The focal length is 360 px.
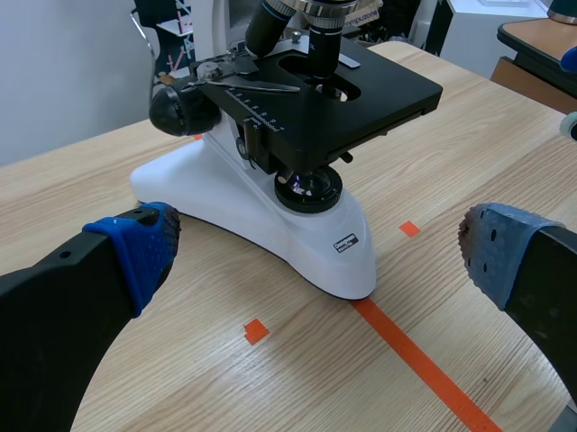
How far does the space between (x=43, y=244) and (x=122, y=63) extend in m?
1.141

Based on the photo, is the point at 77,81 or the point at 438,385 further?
the point at 77,81

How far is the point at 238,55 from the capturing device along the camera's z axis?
298 millimetres

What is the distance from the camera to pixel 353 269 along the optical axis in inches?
12.77

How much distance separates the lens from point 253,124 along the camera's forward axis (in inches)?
9.44

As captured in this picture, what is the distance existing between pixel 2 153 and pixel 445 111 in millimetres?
1361

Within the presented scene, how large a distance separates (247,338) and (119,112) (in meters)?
1.338

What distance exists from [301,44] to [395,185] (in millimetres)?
229

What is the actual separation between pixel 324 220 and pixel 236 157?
117 millimetres

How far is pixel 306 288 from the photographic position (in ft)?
1.172

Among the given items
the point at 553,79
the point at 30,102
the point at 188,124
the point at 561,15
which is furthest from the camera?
the point at 30,102

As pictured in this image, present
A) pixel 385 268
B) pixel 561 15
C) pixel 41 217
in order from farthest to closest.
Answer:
pixel 561 15, pixel 41 217, pixel 385 268

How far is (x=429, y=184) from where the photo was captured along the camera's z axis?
0.470 m

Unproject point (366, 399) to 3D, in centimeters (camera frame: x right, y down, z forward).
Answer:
(6.2, 14.6, 29.0)

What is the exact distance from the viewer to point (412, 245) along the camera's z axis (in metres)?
0.400

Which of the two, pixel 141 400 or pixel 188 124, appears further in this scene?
pixel 188 124

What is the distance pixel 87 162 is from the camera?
1.560 feet

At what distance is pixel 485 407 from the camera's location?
28.9 centimetres

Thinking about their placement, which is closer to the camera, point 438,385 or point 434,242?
point 438,385

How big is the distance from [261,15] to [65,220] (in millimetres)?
316

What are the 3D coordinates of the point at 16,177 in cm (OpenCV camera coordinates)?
(-35.4, -5.8, 45.2)

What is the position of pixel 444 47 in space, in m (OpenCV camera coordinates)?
(0.734, -0.847, 1.691)

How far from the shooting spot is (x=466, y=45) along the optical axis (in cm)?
164.9
